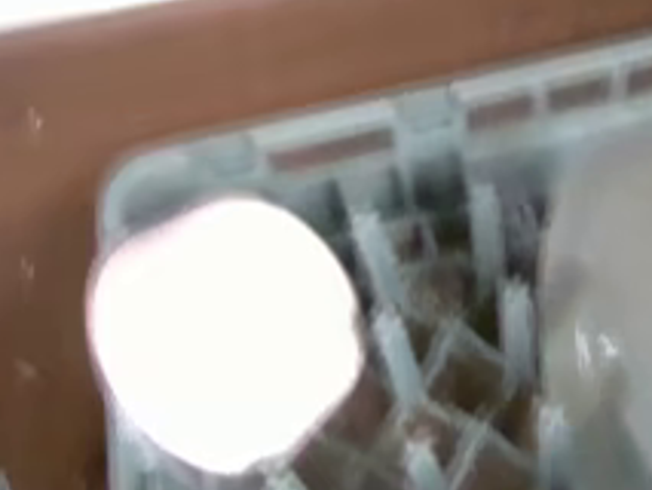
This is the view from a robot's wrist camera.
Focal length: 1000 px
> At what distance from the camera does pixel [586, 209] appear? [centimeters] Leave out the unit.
41.9
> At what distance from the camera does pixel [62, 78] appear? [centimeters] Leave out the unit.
65.3
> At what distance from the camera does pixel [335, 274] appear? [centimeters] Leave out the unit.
45.5
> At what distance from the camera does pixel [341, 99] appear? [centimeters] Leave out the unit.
60.3
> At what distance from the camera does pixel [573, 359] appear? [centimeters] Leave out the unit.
44.8
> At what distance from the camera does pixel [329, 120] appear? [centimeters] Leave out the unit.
46.6
